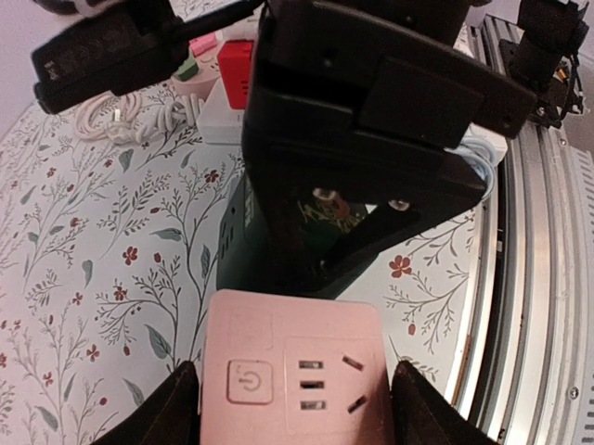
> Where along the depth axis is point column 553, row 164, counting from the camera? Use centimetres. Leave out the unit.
26.3
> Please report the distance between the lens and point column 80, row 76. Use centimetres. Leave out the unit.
7.4
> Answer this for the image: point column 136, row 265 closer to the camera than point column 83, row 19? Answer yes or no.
no
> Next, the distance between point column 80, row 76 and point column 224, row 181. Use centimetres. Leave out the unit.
21.0
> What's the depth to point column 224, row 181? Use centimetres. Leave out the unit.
28.3
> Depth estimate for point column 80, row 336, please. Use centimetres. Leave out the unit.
21.8
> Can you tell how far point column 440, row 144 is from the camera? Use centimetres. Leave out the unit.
6.4
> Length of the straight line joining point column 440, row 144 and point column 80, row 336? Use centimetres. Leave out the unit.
29.2
